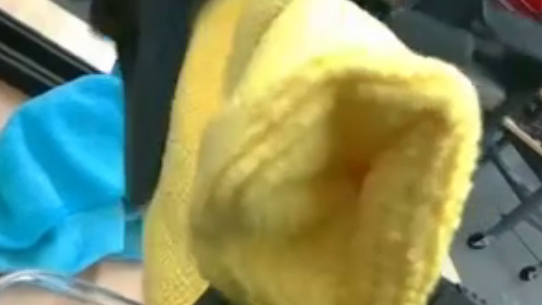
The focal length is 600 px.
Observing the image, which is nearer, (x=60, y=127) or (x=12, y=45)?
(x=60, y=127)

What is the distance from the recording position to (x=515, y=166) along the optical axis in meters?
3.909

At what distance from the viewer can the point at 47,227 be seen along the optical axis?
372 mm

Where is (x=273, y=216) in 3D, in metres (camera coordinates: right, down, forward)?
(0.000, 0.008, 0.073)

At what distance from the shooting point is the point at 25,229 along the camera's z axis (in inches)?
14.43

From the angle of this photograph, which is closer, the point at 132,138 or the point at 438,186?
the point at 438,186

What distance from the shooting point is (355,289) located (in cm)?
7.0

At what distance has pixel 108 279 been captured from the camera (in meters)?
0.425

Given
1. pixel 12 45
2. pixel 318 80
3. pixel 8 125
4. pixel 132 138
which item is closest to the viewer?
pixel 318 80

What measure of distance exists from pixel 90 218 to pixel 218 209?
1.176 ft

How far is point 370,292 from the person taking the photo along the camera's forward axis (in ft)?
0.237

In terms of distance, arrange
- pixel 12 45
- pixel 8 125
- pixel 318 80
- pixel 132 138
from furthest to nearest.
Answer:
pixel 12 45 > pixel 8 125 > pixel 132 138 > pixel 318 80

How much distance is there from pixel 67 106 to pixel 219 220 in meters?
0.368

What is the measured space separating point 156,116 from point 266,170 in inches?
2.95

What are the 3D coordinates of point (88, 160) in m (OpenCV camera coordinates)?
(-0.126, 0.005, 0.411)

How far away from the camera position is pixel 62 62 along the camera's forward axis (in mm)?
536

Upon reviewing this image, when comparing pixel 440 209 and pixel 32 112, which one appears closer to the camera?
pixel 440 209

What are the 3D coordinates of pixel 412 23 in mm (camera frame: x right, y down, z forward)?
(45, -41, 191)

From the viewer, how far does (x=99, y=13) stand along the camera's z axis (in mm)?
182

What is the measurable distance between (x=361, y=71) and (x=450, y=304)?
29 millimetres

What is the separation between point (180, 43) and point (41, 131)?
0.284m

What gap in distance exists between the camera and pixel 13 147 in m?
0.385
